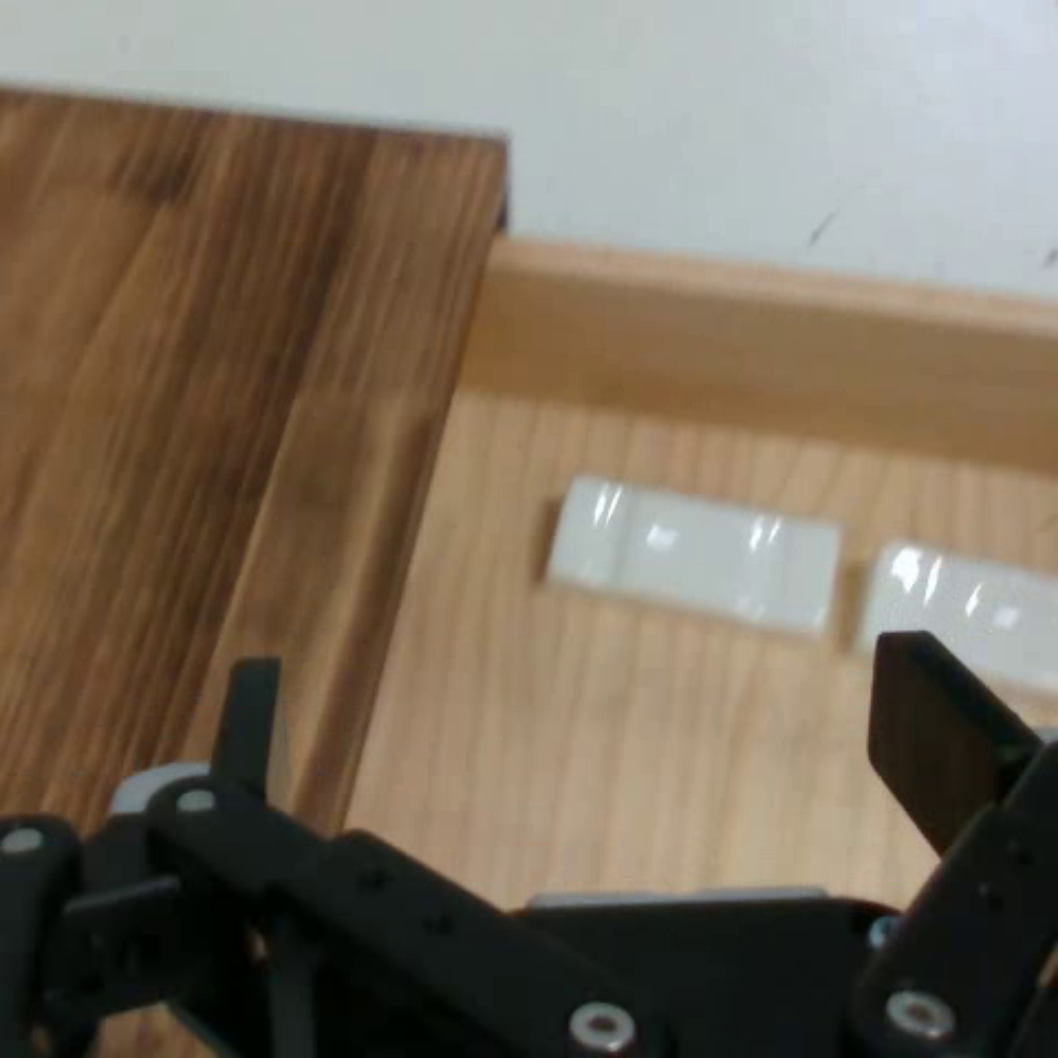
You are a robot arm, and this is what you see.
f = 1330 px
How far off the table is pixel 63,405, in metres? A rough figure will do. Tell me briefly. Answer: Its height is 0.13m.
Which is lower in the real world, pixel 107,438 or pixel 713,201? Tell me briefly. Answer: Pixel 713,201 is lower.
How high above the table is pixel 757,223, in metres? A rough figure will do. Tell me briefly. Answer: It's 0.00m up.
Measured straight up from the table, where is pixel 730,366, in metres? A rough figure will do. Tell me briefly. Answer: It's 0.07m up.
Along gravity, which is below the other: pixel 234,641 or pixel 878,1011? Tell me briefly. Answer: Pixel 234,641 is lower.
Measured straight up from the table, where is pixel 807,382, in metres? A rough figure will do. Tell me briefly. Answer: It's 0.06m up.
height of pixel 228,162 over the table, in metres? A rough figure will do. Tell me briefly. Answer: Its height is 0.13m.
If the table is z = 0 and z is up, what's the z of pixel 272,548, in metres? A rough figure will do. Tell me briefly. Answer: It's 0.13m up.
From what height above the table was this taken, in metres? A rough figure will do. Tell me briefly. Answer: The camera is at 0.48m.
